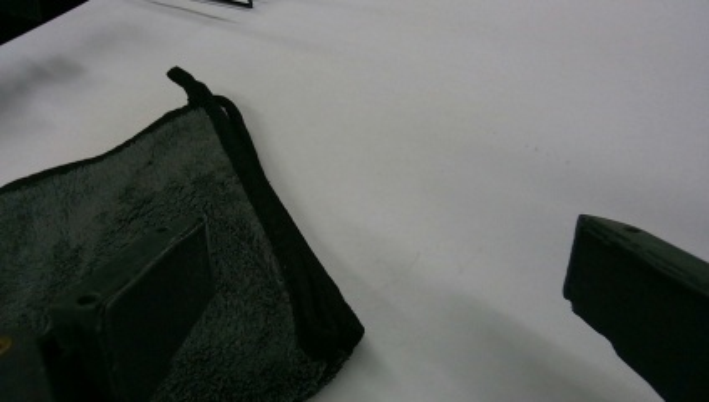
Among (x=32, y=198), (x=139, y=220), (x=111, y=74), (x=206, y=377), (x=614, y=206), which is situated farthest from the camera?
(x=111, y=74)

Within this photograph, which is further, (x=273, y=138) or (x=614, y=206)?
(x=273, y=138)

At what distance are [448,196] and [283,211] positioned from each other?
0.08 metres

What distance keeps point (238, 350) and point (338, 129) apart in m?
0.13

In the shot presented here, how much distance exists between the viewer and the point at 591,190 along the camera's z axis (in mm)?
155

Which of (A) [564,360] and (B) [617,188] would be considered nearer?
(A) [564,360]

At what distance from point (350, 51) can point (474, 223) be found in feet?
0.57

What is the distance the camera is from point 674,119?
16.8cm

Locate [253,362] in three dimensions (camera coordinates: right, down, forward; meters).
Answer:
(-0.036, 0.058, 0.130)

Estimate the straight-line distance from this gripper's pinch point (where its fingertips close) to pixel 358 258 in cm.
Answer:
5.2

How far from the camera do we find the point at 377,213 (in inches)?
6.80

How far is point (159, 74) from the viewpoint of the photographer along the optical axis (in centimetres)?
31.8

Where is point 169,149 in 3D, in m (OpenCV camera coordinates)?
(-0.107, -0.029, 0.210)

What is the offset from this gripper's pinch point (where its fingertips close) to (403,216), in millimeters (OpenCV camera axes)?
(14, 1, 56)

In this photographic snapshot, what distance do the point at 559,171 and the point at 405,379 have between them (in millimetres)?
113

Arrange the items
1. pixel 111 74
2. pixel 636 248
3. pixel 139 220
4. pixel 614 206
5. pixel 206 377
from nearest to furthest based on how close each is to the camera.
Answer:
pixel 636 248, pixel 206 377, pixel 614 206, pixel 139 220, pixel 111 74

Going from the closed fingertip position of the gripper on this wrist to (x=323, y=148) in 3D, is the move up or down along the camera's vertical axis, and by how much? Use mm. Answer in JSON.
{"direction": "up", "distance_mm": 37}

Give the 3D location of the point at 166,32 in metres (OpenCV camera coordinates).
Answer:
(-0.195, -0.174, 0.375)

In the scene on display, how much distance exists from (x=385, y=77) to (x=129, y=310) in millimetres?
213

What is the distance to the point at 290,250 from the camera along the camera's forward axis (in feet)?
0.50

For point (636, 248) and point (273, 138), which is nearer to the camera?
point (636, 248)

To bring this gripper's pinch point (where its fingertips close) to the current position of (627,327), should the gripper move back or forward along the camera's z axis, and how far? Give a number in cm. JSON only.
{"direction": "back", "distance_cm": 3.9}

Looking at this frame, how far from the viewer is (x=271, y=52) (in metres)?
0.30

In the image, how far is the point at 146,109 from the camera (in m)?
0.28

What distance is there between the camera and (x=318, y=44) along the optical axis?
28.7 cm

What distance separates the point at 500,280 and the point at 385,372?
0.06m

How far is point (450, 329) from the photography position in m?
0.13
